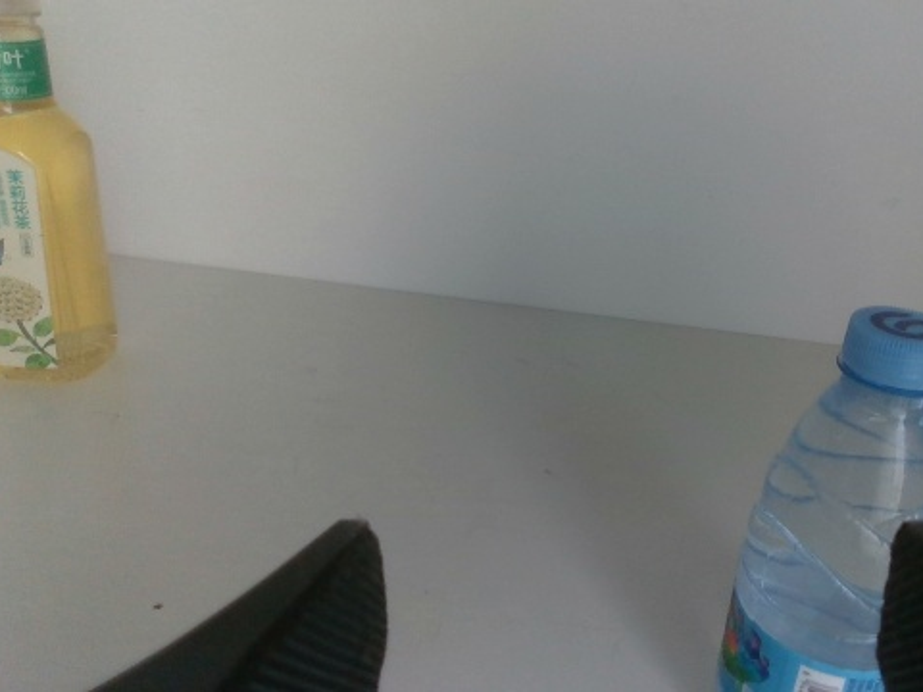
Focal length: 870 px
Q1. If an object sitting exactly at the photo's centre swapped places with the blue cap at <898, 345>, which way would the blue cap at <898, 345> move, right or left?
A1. left

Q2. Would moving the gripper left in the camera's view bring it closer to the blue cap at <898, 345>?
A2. no

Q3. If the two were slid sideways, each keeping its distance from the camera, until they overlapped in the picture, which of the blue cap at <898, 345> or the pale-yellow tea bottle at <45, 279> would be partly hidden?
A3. the pale-yellow tea bottle

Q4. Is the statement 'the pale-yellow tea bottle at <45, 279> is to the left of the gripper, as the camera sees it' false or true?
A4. true

